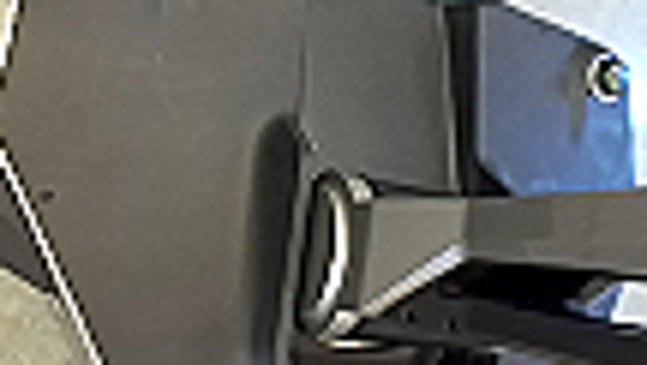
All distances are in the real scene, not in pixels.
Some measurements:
Straight-line distance, the point at (446, 38) to the point at (134, 326)?
About 44.6 centimeters
Check which of the point at (572, 290) and the point at (446, 38) is farther from the camera.
The point at (446, 38)
How far off is the point at (266, 284) from whoever took this picture?
About 41.5 centimeters
Could you figure out which of the point at (134, 326) and the point at (404, 170) is farther away?
The point at (404, 170)
Compute the depth of the point at (92, 50) in camera coordinates.
About 40.8 centimeters
Work out how far the point at (368, 206) is from the camera's viewpoint.
About 36.3 centimeters
